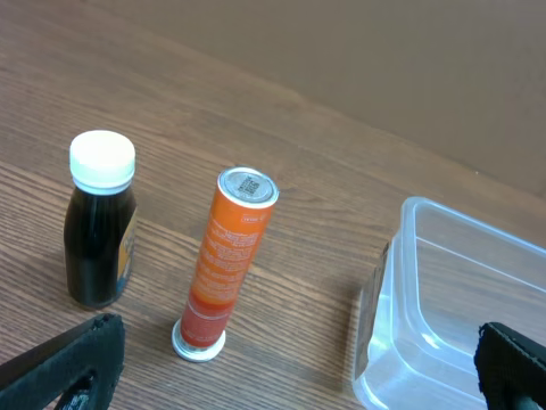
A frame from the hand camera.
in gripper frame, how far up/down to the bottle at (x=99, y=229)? 0.9 inches down
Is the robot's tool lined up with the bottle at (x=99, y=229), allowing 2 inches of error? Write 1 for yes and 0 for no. 0
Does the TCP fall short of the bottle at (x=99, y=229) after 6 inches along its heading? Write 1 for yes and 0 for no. 0
